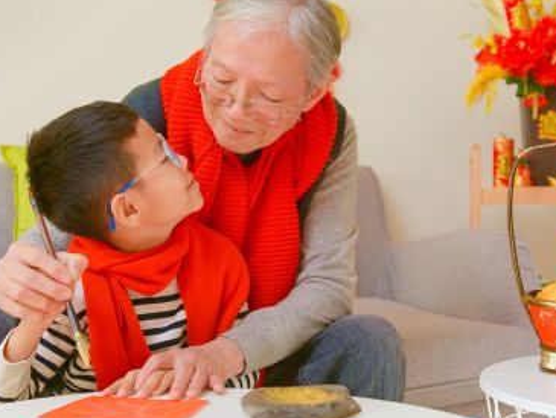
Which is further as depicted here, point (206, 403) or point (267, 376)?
point (267, 376)

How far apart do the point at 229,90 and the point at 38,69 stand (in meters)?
1.51

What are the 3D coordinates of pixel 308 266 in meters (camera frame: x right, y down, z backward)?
(0.05, 0.10, -1.49)

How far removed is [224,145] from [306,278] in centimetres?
28

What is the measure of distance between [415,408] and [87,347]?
0.40 metres

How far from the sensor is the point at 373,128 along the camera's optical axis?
3016mm

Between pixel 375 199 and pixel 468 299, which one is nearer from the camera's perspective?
pixel 468 299

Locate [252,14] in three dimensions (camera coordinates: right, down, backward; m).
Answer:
(-0.04, -0.29, -1.28)

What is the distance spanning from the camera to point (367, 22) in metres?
2.99

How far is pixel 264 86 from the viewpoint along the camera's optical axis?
1272 millimetres

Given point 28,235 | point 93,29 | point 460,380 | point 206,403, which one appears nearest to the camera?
point 206,403

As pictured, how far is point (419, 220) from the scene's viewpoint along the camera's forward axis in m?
3.09

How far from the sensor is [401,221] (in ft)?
10.1

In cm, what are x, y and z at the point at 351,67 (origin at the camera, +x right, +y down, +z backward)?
(26, -49, -298)

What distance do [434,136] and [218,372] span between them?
6.88 ft

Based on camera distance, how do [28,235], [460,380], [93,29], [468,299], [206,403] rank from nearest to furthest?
[206,403] < [28,235] < [460,380] < [468,299] < [93,29]

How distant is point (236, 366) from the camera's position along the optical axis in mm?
1209

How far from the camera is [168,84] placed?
1.46 metres

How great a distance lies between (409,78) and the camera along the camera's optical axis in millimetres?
3042

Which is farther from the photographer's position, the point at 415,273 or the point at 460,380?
the point at 415,273

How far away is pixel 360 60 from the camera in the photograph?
2.98 metres

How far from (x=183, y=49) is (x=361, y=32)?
2.10 ft

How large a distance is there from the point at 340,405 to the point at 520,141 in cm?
245
